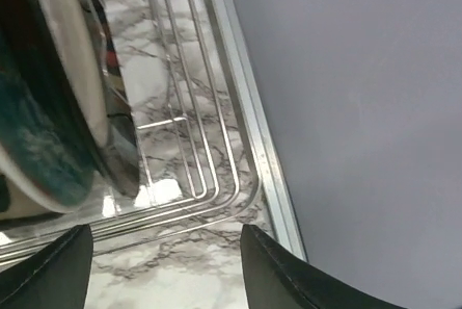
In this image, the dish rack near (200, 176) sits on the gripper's right.
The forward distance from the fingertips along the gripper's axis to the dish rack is 143 millimetres.
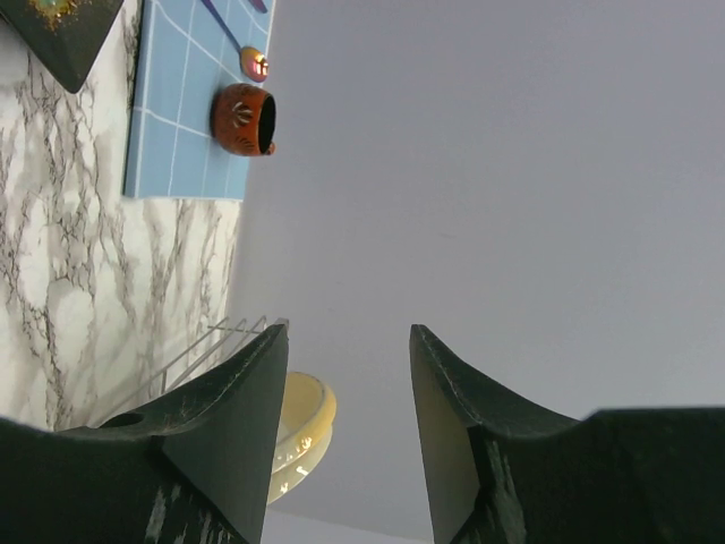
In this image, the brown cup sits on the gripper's left.
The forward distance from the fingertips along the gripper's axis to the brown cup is 377 millimetres.
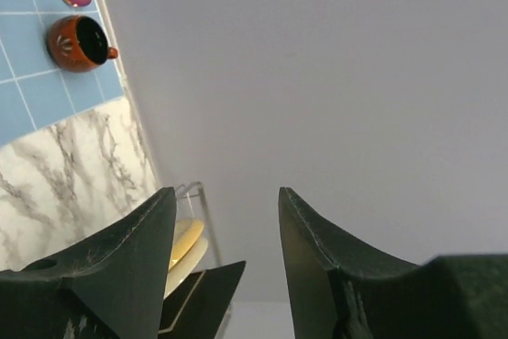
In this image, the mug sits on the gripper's left.
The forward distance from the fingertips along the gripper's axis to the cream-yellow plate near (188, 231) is 127 millimetres.
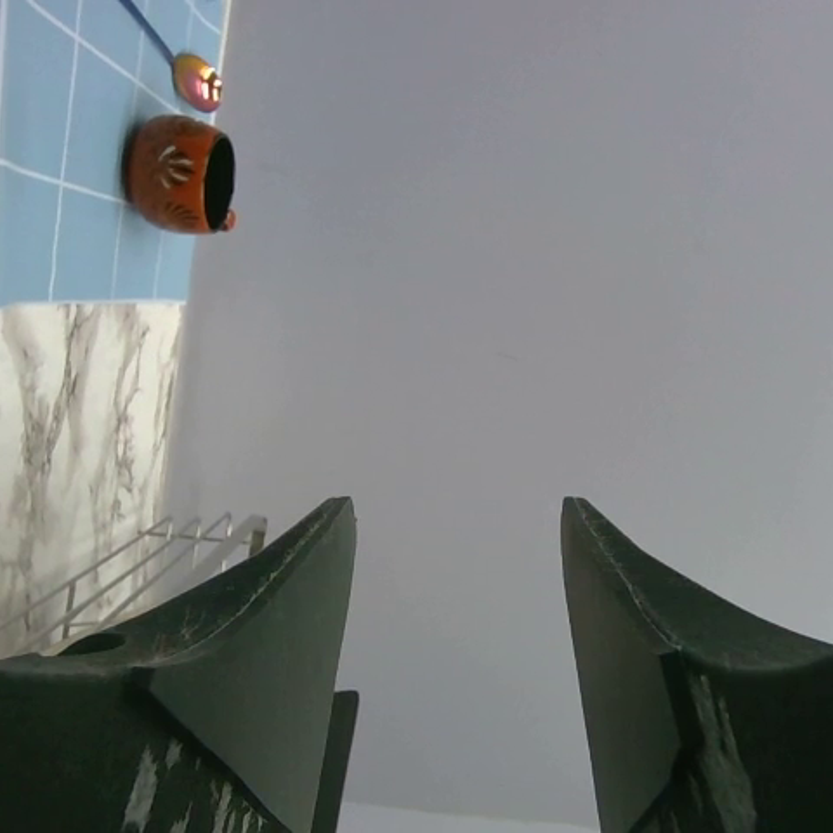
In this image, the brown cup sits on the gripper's left.
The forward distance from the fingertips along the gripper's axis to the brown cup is 355 millimetres.
